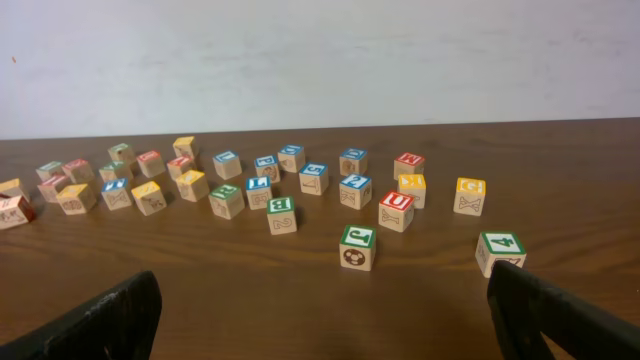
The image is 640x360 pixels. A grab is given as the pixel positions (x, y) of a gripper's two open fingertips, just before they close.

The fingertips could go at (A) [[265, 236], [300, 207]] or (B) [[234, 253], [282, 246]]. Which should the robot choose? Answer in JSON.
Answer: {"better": "A", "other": "misses"}

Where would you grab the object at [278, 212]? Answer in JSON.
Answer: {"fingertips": [[261, 223], [304, 218]]}

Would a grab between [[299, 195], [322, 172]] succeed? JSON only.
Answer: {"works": true}

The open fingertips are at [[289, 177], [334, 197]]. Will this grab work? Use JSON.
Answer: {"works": true}

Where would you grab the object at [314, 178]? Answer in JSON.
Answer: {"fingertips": [[297, 181], [334, 187]]}

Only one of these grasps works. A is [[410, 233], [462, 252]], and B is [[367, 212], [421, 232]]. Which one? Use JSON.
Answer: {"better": "B", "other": "misses"}

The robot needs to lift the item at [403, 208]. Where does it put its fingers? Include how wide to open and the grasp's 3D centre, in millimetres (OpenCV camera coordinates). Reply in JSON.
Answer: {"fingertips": [[375, 209], [418, 225]], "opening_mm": 54, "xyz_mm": [91, 45, 370]}

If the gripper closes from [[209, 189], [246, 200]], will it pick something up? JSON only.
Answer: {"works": false, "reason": "blocked"}

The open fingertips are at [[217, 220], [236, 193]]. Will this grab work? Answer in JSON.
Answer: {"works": true}

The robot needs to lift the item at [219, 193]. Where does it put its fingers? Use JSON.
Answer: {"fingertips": [[207, 201], [248, 214]]}

